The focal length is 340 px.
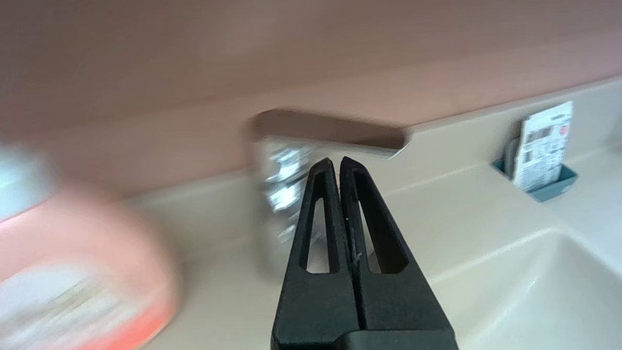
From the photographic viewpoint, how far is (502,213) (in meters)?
0.375

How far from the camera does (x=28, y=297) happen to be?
0.179 metres

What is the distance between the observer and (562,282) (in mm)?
353

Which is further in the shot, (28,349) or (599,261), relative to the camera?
(599,261)

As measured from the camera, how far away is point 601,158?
529 mm

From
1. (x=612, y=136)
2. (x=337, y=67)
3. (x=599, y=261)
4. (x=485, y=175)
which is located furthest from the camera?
(x=612, y=136)

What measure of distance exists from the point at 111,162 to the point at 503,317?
408 millimetres

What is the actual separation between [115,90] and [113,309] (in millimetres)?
144

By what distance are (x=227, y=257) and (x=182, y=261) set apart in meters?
0.042

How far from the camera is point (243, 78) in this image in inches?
10.31

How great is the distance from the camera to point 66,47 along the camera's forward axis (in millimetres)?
202

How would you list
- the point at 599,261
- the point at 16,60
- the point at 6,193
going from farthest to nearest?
the point at 599,261 → the point at 16,60 → the point at 6,193

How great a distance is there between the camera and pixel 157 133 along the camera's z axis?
0.845ft

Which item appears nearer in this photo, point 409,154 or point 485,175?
point 409,154

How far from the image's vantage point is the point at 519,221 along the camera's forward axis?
367mm

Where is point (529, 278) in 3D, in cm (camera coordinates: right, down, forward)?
(23.3, 11.1, 36.3)

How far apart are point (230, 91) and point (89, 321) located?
183 mm

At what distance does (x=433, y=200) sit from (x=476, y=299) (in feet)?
0.364

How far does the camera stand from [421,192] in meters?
0.398

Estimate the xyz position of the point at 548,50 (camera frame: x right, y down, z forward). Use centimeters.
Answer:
(26.6, -14.0, 38.8)

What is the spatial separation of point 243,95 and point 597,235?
18.00 inches

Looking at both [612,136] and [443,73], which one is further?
[612,136]

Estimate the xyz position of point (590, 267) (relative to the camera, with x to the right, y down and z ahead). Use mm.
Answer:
(278, 92, 338)
